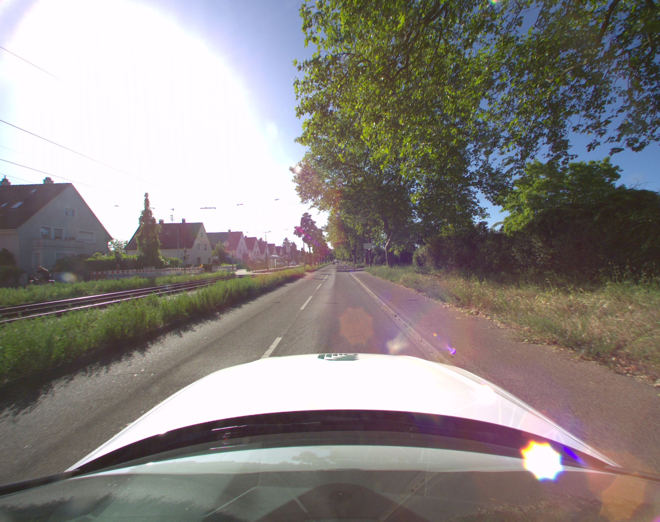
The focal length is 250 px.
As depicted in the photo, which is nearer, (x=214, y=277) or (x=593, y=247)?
(x=593, y=247)

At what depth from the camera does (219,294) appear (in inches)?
336

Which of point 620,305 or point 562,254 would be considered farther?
point 562,254

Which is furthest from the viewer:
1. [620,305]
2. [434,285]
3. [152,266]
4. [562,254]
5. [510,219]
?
[510,219]

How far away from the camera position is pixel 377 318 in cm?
651

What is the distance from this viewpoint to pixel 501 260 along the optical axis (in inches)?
591

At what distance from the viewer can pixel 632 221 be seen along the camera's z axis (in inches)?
323

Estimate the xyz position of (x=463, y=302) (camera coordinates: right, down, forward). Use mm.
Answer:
(3666, 1195, 7021)

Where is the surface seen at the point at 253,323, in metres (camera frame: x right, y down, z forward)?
(-2.05, 1.59, 6.23)

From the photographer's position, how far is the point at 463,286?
780 centimetres

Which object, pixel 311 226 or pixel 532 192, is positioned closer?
pixel 532 192

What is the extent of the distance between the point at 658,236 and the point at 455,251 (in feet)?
46.2

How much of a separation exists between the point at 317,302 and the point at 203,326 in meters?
4.14

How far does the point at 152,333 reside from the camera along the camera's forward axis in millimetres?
5186

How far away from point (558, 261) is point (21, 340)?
1692 cm

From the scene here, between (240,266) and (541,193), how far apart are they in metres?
61.8

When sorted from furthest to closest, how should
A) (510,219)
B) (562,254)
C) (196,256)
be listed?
(196,256), (510,219), (562,254)

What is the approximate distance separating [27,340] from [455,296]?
8761mm

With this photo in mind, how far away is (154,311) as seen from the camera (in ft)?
18.3

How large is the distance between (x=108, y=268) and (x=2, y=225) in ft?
31.5

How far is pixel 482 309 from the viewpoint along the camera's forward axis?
19.8 feet

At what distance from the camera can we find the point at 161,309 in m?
5.80

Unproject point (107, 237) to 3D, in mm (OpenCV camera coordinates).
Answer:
(-30287, -2939, 32904)
